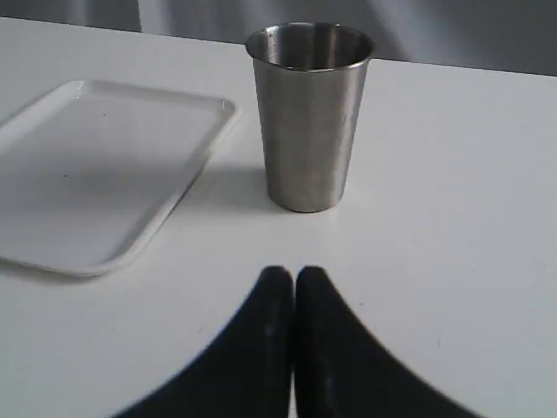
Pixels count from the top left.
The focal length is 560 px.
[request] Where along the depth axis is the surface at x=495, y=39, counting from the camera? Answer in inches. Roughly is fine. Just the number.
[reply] 43
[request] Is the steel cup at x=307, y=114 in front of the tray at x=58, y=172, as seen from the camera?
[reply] yes
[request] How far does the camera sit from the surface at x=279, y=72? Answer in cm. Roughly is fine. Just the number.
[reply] 35
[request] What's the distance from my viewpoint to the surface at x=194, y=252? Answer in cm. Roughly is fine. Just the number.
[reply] 39
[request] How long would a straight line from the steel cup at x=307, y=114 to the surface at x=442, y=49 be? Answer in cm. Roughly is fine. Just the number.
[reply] 87
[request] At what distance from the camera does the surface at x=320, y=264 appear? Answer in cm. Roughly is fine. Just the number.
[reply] 38
